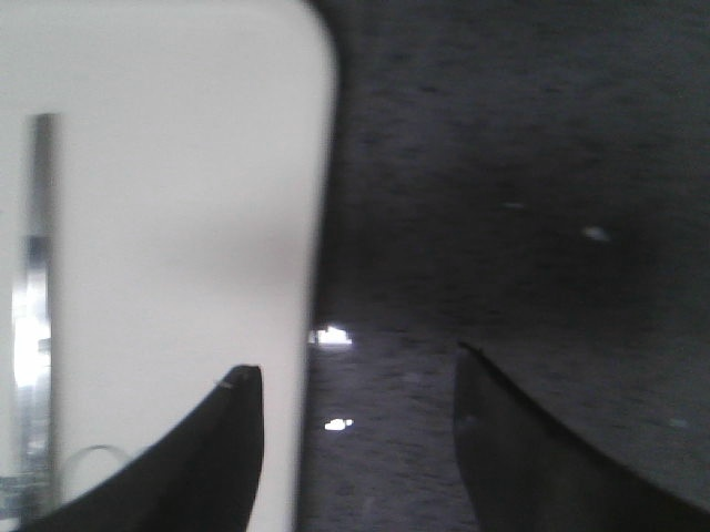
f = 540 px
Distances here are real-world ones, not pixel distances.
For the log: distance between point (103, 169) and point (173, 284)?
0.045m

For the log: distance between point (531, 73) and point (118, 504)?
0.171m

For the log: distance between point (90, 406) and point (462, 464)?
0.143m

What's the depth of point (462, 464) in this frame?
0.114m

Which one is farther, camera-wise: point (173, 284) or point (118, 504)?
point (173, 284)

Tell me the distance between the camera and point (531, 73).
0.182m

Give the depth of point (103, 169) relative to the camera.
0.186m

